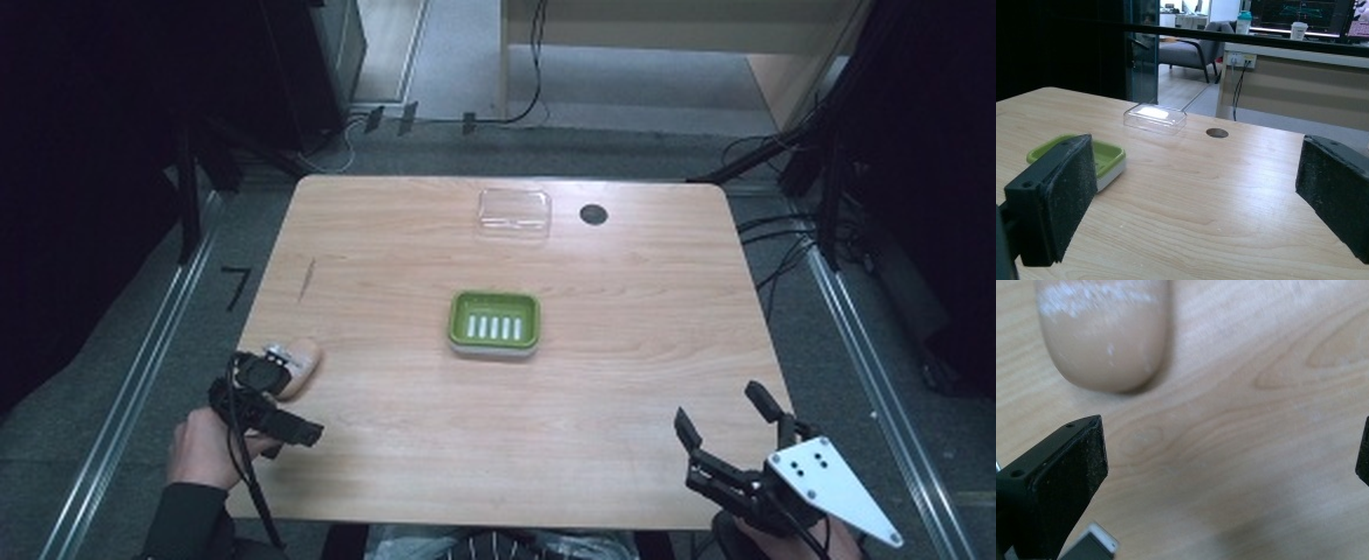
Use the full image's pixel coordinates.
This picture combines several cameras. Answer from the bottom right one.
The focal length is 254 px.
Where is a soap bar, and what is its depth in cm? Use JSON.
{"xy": [1102, 333], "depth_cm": 10.3}
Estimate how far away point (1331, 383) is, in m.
0.126
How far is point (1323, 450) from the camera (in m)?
0.130
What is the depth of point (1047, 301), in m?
0.103
